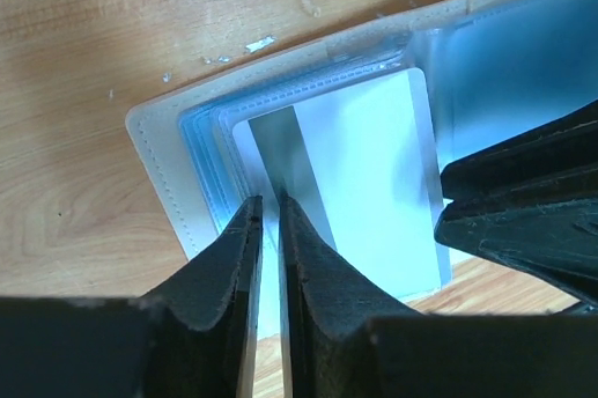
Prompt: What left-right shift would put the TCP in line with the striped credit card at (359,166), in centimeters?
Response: right 2.7

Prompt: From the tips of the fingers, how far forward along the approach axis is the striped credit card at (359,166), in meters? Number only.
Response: 0.011

